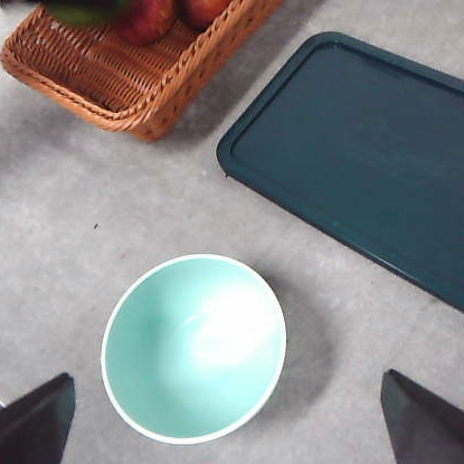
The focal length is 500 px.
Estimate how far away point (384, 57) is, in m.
0.426
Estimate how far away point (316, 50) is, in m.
0.451
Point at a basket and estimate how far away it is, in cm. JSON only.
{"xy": [121, 86], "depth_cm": 48.9}
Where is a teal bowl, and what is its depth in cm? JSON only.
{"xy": [195, 338], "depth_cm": 37.4}
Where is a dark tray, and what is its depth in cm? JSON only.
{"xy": [444, 178], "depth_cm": 37.2}
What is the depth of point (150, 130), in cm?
43.3
